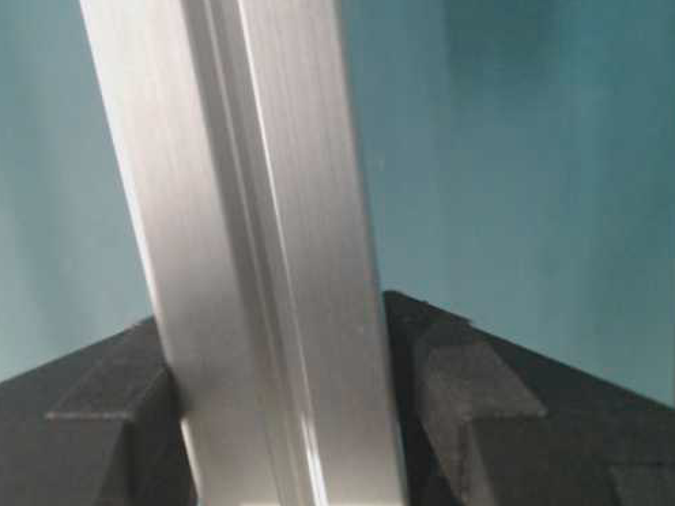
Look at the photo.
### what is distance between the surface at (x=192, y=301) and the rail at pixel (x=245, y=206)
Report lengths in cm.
Looks like 1.4 cm.

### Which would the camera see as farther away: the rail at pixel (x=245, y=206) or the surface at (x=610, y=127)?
Farther: the surface at (x=610, y=127)

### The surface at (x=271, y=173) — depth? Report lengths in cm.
Estimated at 10.8 cm.

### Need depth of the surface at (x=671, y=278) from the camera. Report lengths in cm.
About 35.8 cm.

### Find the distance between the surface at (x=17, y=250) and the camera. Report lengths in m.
Maybe 0.349 m.

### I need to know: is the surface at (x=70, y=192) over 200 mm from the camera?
Yes.

